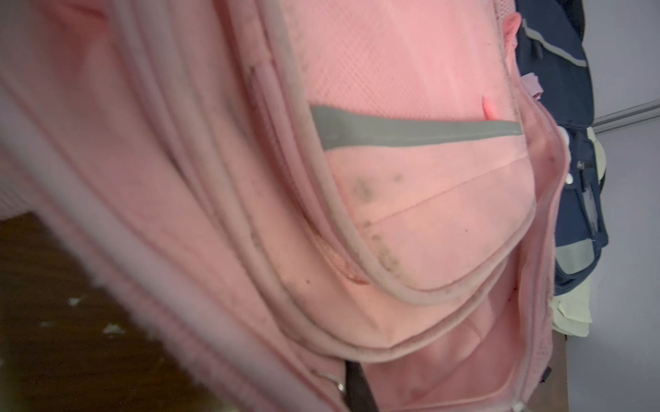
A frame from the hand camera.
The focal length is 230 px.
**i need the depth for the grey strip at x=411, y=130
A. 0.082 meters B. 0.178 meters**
A.

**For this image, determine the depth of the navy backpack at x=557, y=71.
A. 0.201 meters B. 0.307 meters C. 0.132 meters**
B.

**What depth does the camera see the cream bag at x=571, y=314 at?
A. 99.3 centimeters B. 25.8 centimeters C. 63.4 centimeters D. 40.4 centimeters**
D.

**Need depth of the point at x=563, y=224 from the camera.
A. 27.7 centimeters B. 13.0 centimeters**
A.

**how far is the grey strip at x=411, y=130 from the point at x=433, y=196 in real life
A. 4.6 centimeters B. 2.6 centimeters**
B.

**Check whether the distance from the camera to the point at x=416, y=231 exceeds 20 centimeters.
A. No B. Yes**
A.

